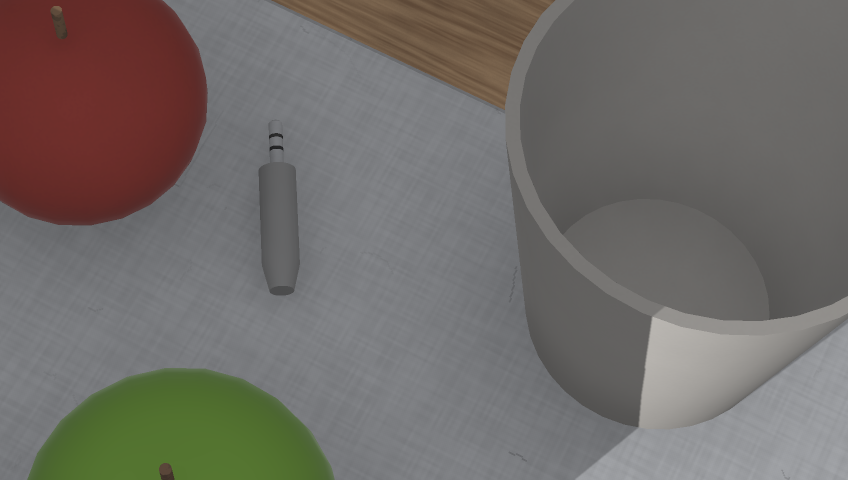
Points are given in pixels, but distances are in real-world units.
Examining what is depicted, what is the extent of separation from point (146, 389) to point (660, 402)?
116mm

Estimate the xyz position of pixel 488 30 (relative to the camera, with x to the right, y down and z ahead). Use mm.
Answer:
(44, -141, 1223)

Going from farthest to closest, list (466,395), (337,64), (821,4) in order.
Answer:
(337,64), (466,395), (821,4)

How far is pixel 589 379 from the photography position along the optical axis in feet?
1.363

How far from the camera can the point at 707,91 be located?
424mm

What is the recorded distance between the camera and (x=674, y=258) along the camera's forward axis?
45.5 cm

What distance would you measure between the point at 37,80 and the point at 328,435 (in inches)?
4.26

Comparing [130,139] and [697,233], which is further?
[697,233]

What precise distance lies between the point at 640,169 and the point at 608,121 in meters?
0.026

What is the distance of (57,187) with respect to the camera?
1.366ft

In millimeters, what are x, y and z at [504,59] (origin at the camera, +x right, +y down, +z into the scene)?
(54, -121, 1214)

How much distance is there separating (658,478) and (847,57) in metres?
0.111

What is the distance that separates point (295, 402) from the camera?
0.438 m

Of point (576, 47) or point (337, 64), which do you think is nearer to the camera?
point (576, 47)

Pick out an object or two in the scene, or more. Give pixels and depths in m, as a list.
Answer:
- plug (279, 217): 0.448 m

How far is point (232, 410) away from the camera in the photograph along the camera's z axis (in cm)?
37.5

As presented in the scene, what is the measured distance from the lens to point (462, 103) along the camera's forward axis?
18.71 inches

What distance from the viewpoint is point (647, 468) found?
0.435 m
